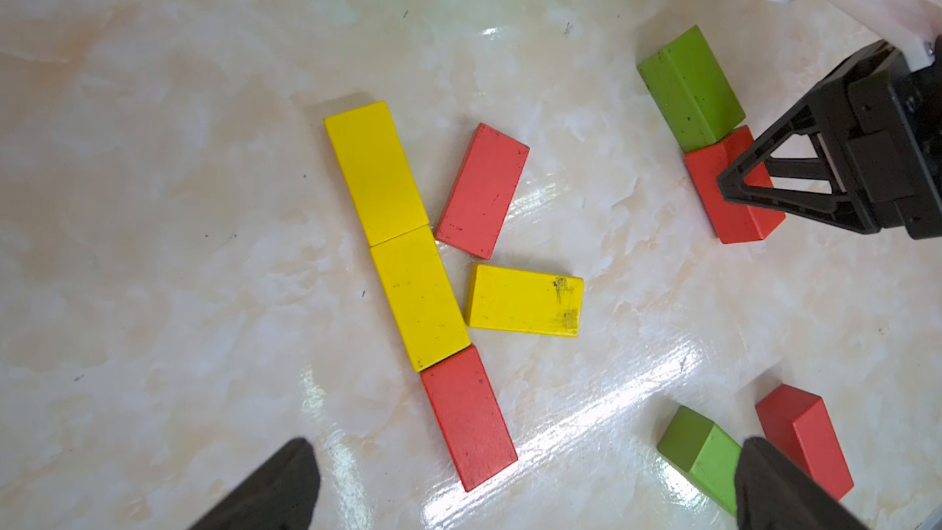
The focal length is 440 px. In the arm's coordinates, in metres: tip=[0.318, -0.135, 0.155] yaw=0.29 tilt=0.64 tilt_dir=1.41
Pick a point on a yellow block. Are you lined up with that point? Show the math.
Yellow block: pixel (369, 152)
Where the gripper would land if lowered vertically: (449, 345)
Gap right in the picture ~ -0.040 m
Gap up in the picture ~ 0.087 m
Picture right, in the arm's axes = (cos(yaw), sin(yaw)) = (cos(0.29), sin(0.29)) = (0.958, 0.286)
Picture up, in the arm's axes = (-sin(yaw), cos(yaw)) = (-0.286, 0.958)
Move = gap right * picture right + gap up * picture up = -0.040 * (0.958, 0.286) + 0.087 * (-0.286, 0.958) = (-0.063, 0.072) m
New position = tip + move = (0.318, -0.135) + (-0.063, 0.072) = (0.255, -0.063) m
Length of the move = sqrt((-0.063)**2 + 0.072**2) = 0.096 m
Lined up (within 0.02 m)? 0.096 >= 0.02, so no
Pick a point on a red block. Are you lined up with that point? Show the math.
Red block: pixel (488, 179)
Where the gripper would land if lowered vertically: (449, 345)
Gap right in the picture ~ 0.019 m
Gap up in the picture ~ 0.077 m
Picture right, in the arm's axes = (cos(yaw), sin(yaw)) = (cos(0.29), sin(0.29)) = (0.958, 0.286)
Picture up, in the arm's axes = (-sin(yaw), cos(yaw)) = (-0.286, 0.958)
Move = gap right * picture right + gap up * picture up = 0.019 * (0.958, 0.286) + 0.077 * (-0.286, 0.958) = (-0.004, 0.079) m
New position = tip + move = (0.318, -0.135) + (-0.004, 0.079) = (0.314, -0.056) m
Length of the move = sqrt((-0.004)**2 + 0.079**2) = 0.079 m
Lined up (within 0.02 m)? 0.079 >= 0.02, so no
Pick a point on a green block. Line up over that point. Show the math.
Green block: pixel (682, 75)
Where the gripper would land if lowered vertically: (449, 345)
Gap right in the picture ~ 0.129 m
Gap up in the picture ~ 0.137 m
Picture right, in the arm's axes = (cos(yaw), sin(yaw)) = (cos(0.29), sin(0.29)) = (0.958, 0.286)
Picture up, in the arm's axes = (-sin(yaw), cos(yaw)) = (-0.286, 0.958)
Move = gap right * picture right + gap up * picture up = 0.129 * (0.958, 0.286) + 0.137 * (-0.286, 0.958) = (0.084, 0.168) m
New position = tip + move = (0.318, -0.135) + (0.084, 0.168) = (0.402, 0.033) m
Length of the move = sqrt(0.084**2 + 0.168**2) = 0.188 m
Already lined up (within 0.02 m)? 0.188 >= 0.02, so no
